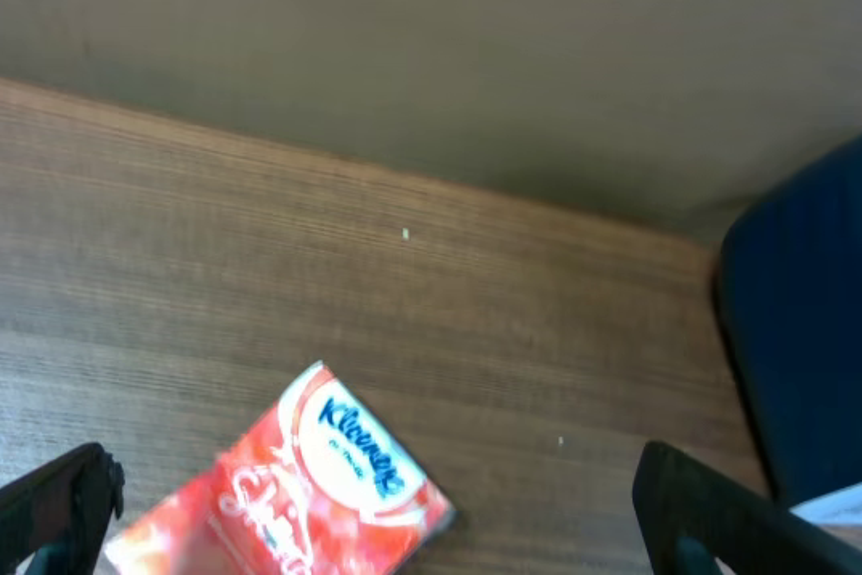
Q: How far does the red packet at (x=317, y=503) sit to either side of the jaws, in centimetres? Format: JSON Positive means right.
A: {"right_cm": -1.4}
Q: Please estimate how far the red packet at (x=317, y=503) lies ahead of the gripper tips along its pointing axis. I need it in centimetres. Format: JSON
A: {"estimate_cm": 2.2}
